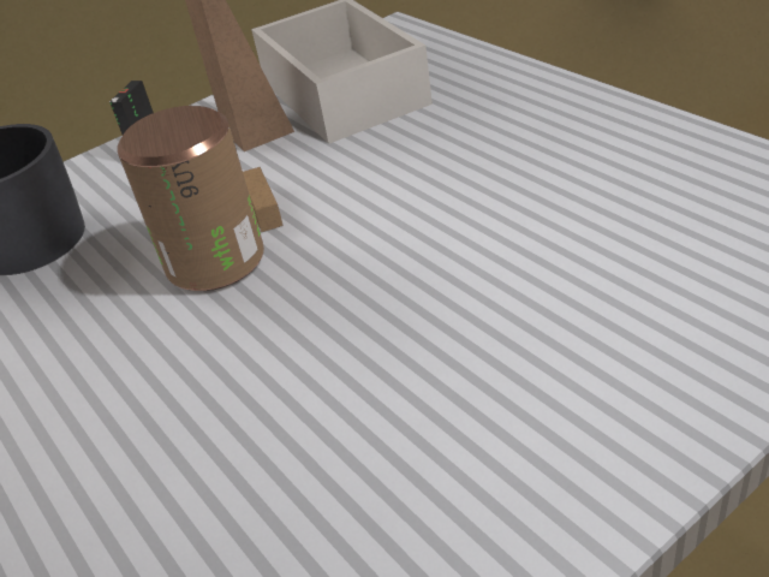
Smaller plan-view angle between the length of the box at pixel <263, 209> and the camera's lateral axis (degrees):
71
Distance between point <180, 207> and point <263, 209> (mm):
94
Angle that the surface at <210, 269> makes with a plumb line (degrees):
0
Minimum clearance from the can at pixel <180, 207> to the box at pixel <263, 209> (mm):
6
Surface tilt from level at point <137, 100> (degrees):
90
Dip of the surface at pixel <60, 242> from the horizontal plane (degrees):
84
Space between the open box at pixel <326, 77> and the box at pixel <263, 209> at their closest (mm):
77
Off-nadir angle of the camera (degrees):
51
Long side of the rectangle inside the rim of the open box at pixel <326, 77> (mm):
141
